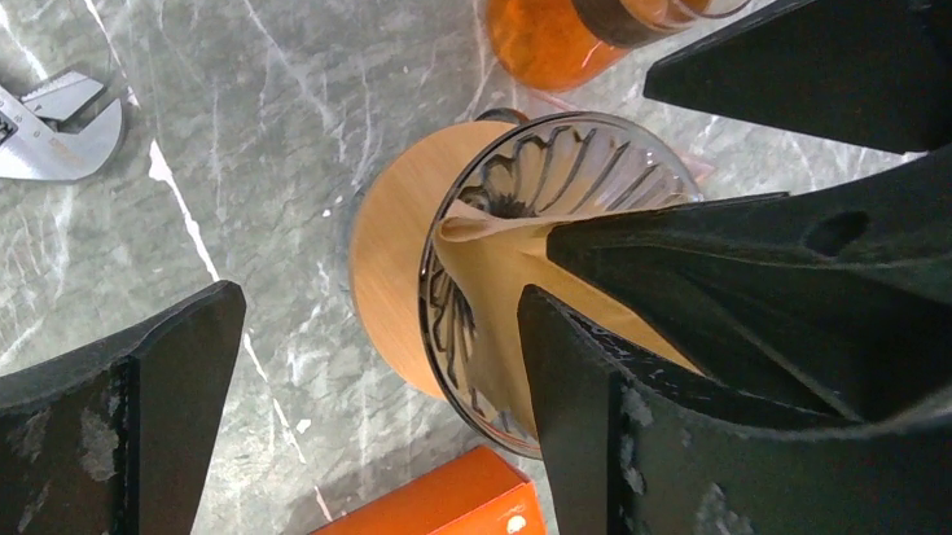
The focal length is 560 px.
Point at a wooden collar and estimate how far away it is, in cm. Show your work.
Location: (396, 263)
Opposite edges: (385, 360), (446, 127)
Span in the image = √((446 − 385)² + (360 − 127)²) = 241 px
True span ≈ 9.7 cm
Depth = focal length × true span ÷ span in the image = 560 × 9.7 ÷ 241 = 22.5 cm
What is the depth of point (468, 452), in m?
0.35
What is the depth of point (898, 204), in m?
0.08
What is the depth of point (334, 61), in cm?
32.0
